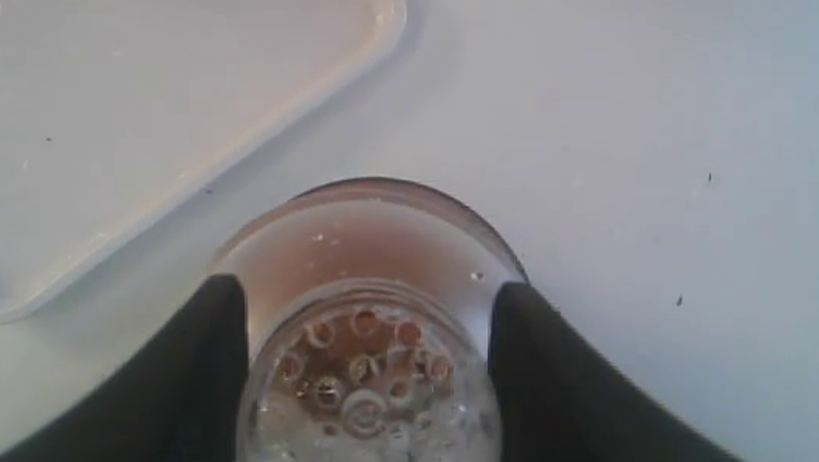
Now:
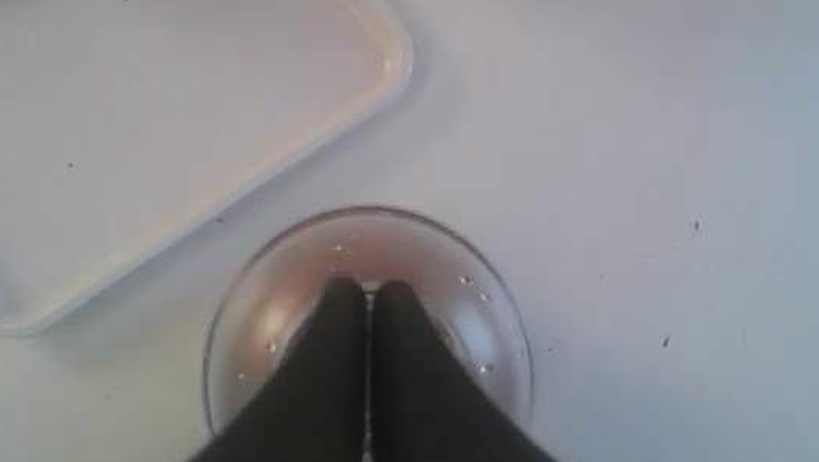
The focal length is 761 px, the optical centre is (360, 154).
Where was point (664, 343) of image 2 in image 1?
[677, 303]
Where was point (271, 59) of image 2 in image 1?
[255, 17]
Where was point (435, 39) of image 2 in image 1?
out of view
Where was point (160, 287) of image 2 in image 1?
[150, 264]
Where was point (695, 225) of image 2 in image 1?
[713, 175]
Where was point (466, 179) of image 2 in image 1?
[467, 136]
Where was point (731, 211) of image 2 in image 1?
[751, 159]
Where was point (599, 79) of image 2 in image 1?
[607, 23]
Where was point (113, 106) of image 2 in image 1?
[90, 75]
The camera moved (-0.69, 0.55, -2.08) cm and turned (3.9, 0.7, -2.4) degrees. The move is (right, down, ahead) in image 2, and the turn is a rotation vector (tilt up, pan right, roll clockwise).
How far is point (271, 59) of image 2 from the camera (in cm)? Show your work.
In image 1: (255, 17)
Lens distortion: small
With the camera's turn undone = (255, 17) rotated by (-3.9, -0.7, 2.4) degrees = (251, 65)
Parallax in x = 251 − 271 = -20 px
Pixels from centre = 251 − 360 = -109 px
Depth = (focal length × move right − pixels from centre × move ahead) ÷ parallax = (761 × (-0.69) − (-109) × (-2.08)) ÷ (-20) = (-525.09 − 226.72) ÷ (-20) = -751.81 ÷ (-20) = 37.6 cm
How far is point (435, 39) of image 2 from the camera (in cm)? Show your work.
In image 1: out of view, so can't triangulate
Depth by eye ≈ 37.8 cm
